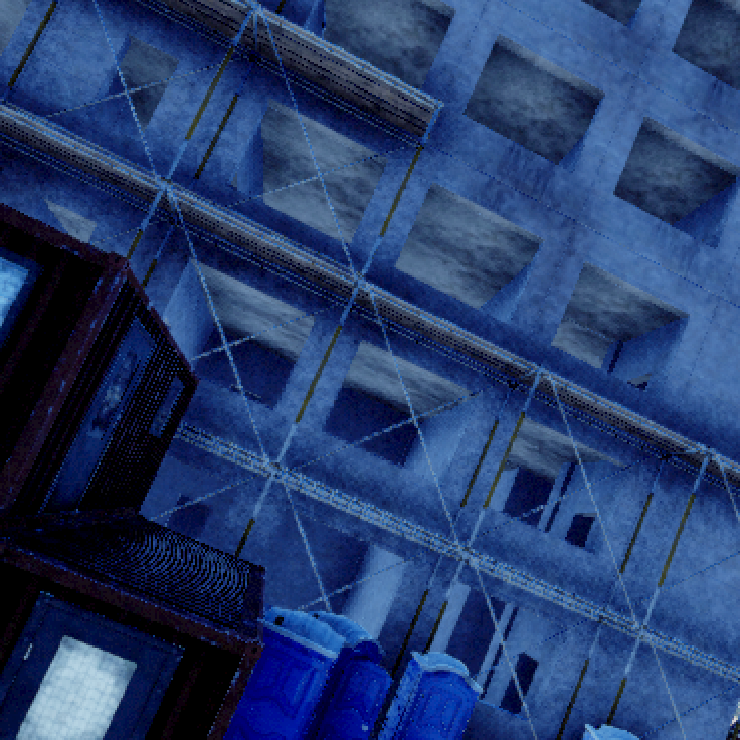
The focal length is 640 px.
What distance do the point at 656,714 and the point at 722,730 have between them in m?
1.74

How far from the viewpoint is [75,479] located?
6878 mm

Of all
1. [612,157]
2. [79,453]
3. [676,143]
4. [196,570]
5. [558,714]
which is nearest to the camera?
[79,453]

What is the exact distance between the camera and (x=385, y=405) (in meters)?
22.2

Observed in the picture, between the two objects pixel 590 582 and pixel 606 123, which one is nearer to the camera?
pixel 590 582

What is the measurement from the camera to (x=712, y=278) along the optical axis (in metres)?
16.0

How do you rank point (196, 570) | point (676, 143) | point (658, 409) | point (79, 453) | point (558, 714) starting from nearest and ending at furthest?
point (79, 453) → point (196, 570) → point (558, 714) → point (658, 409) → point (676, 143)

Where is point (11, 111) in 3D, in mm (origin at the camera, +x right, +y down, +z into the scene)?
(-6427, -4503, 12372)

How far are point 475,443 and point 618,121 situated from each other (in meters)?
8.55

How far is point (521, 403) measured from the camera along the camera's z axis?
14.6 m

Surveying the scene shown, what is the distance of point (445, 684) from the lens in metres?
10.4

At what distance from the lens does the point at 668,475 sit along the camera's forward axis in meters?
14.8

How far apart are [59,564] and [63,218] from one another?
552 inches

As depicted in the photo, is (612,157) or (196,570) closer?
(196,570)

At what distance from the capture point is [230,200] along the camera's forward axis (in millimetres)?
14493

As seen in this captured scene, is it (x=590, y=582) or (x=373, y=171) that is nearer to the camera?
(x=590, y=582)

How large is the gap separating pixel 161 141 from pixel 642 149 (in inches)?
486

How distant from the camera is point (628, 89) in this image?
1655 centimetres

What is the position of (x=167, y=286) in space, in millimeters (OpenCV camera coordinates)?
(-4233, -1640, 13925)

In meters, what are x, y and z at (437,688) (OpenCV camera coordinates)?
(1.17, 5.54, 10.44)

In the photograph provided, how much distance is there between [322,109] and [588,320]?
954cm

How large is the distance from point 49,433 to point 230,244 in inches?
350

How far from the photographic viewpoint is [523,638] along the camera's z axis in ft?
53.8
